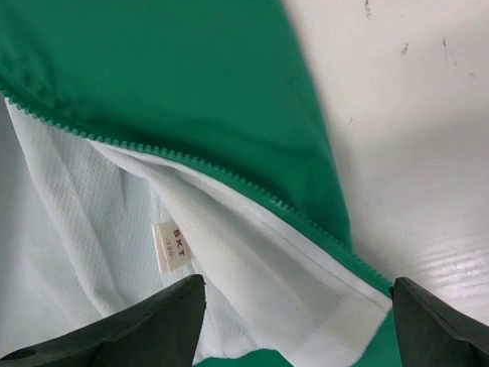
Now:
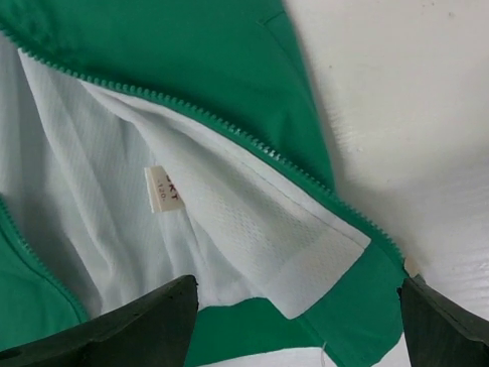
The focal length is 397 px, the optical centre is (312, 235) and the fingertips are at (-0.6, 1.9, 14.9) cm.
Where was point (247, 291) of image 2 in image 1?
[254, 343]
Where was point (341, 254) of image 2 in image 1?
[365, 319]
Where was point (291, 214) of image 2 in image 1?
[313, 276]
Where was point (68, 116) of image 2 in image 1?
[64, 167]
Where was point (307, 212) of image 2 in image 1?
[330, 274]
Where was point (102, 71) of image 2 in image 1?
[111, 125]
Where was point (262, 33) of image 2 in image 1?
[286, 92]
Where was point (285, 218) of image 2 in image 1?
[307, 280]
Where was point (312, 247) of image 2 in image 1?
[337, 313]
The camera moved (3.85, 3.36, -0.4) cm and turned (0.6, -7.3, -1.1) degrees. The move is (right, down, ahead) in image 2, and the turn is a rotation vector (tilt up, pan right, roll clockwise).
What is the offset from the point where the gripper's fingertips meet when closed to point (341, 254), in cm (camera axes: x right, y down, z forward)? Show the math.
Same point in image 1: (365, 319)
Lens distortion: small
Without the rotation = (365, 319) rotated by (-0.6, 7.3, 1.1) degrees = (416, 327)
Disparity in x = 416 - 341 = 75 px
Pixels from centre = 416 - 312 = 104 px
Depth = (focal length * move right - pixels from centre * move ahead) / disparity = (397 * 3.85 - 104 * (-0.4)) / 75 = (1528.45 - (-41.6)) / 75 = 1570.05 / 75 = 20.9 cm
Right of the camera = (x - centre x) * depth / focal length = (341 - 312) * 20.9 / 397 = 1.5 cm
Down from the camera = (y - centre y) * depth / focal length = (254 - 235) * 20.9 / 397 = 1.0 cm
Offset = (right, down, depth) - fingertips = (1.5, 1.0, 20.9) - (-0.6, 1.9, 14.9) = (2.1, -0.9, 6.0) cm
Between the fingers? no
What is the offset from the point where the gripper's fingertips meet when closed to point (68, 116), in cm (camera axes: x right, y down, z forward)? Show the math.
Same point in image 1: (64, 167)
Lens distortion: small
Without the rotation = (64, 167) rotated by (-0.6, 7.3, 1.1) degrees = (131, 172)
Disparity in x = 131 - 68 = 63 px
Pixels from centre = 131 - 312 = -181 px
Depth = (focal length * move right - pixels from centre * move ahead) / disparity = (397 * 3.85 - (-181) * (-0.4)) / 63 = (1528.45 - 72.4) / 63 = 1456.05 / 63 = 23.1 cm
Right of the camera ≈ -14.4 cm
Down from the camera ≈ -7.0 cm
Offset = (right, down, depth) - fingertips = (-14.4, -7.0, 23.1) - (-0.6, 1.9, 14.9) = (-13.8, -8.9, 8.2) cm
Between the fingers? no
